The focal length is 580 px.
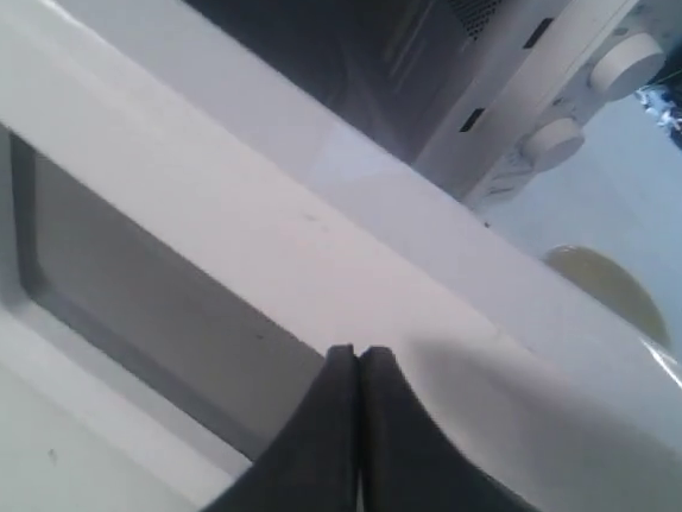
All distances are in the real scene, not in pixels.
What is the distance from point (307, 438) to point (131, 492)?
0.273 meters

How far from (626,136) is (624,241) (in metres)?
0.219

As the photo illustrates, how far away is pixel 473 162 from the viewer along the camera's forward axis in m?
0.413

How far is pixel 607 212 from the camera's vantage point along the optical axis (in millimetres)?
625

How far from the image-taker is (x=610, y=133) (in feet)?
2.413

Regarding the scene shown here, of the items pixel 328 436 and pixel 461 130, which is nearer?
pixel 328 436

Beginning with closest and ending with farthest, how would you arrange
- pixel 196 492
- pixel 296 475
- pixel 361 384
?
1. pixel 296 475
2. pixel 361 384
3. pixel 196 492

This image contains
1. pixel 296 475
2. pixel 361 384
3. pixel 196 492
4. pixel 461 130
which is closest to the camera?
pixel 296 475

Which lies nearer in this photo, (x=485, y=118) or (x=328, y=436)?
(x=328, y=436)

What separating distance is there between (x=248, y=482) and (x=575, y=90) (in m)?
0.358

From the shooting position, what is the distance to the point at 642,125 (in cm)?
78.3

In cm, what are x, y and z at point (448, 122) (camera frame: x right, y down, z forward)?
(7.0, -8.7, 37.7)

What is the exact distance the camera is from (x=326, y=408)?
91 mm

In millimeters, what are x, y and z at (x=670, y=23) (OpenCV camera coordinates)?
(200, -142, 350)

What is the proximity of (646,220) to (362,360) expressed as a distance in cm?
62.9

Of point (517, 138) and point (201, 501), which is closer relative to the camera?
point (201, 501)

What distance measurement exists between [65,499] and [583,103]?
382mm

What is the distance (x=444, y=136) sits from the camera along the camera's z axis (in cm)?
38.6

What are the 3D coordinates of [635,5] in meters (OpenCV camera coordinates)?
(0.163, -0.139, 0.319)

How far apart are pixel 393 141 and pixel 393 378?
1.038ft

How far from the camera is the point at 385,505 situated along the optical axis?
0.223ft

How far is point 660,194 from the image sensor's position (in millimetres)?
687

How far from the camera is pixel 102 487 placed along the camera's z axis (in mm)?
311
